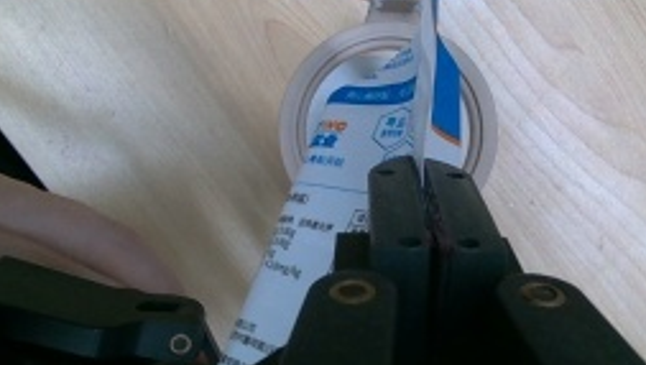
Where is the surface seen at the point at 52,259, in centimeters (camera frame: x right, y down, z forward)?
(-7.8, 2.2, 16.7)

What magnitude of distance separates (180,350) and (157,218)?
0.163 meters

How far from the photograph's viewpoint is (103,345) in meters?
0.127

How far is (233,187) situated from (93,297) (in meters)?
0.153

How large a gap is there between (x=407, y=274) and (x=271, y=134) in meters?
0.213

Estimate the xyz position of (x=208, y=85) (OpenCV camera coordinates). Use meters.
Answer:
(-0.057, -0.049, 0.286)

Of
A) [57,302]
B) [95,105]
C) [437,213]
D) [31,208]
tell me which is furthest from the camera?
[95,105]

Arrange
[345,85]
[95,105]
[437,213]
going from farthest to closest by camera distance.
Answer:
[95,105]
[345,85]
[437,213]

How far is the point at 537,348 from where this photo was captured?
0.202ft

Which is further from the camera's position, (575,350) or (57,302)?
(57,302)

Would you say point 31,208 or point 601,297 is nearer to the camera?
point 31,208

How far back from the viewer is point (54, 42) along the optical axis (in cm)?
28.3

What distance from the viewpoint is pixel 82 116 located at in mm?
285

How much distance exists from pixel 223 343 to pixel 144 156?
103 millimetres

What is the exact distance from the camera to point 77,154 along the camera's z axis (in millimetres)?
285

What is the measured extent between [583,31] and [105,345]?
275 millimetres

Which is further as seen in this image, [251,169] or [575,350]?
[251,169]

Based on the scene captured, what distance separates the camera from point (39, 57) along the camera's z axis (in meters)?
0.283

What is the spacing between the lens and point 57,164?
0.285 meters

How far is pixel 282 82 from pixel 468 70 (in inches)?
4.59

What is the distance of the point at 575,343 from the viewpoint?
0.062 meters

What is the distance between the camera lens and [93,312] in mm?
130

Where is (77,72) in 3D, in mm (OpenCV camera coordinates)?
(-120, -54, 284)
